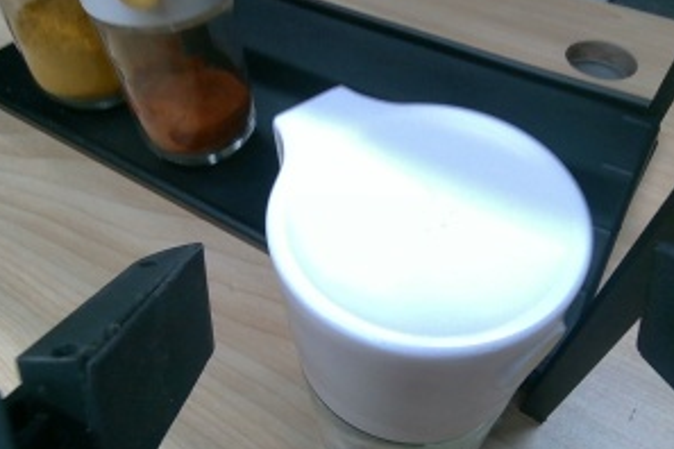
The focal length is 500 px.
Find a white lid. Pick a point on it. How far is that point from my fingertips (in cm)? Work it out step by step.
Where the fingertips would meet: at (414, 257), depth ≈ 11.2 cm
White lid: at (427, 218), depth ≈ 8.9 cm
Ahead = object depth - fingertip depth = 8.9 - 11.2 = -2.3 cm
Right of the fingertips ≈ 0.1 cm
Down from the fingertips ≈ -0.8 cm
Total distance = √(ahead² + right² + down²) = √((-2.3)² + 0.1² + (-0.8)²) = 2.4 cm
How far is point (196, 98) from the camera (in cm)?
22.3
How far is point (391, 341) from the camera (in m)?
0.07
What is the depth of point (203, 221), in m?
0.25
